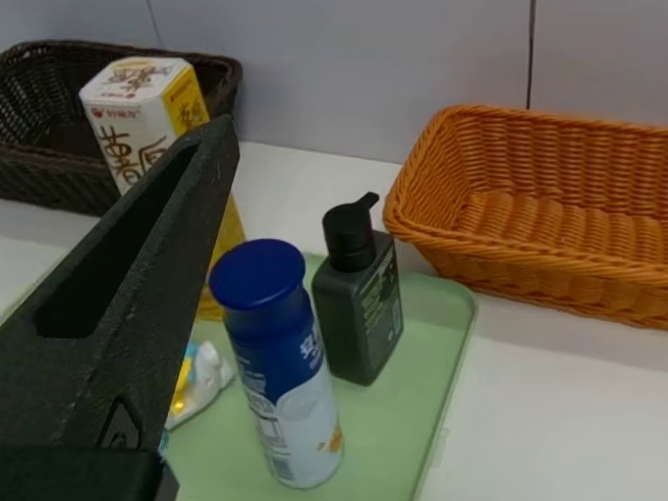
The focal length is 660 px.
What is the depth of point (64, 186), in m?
0.622
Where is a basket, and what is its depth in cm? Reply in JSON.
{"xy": [592, 218], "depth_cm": 61.7}
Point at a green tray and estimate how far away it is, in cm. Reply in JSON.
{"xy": [392, 411], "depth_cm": 46.9}
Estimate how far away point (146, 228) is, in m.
0.092
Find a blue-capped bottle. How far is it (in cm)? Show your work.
Location: (257, 276)
Edges: (240, 373), (323, 354)
Apparent span = sqrt((323 - 240)**2 + (373 - 354)**2) = 85 px
Physical span ~ 4.5 cm
Depth = focal length * physical span / apparent span = 660 * 4.5 / 85 = 34.9 cm
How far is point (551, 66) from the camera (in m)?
0.599
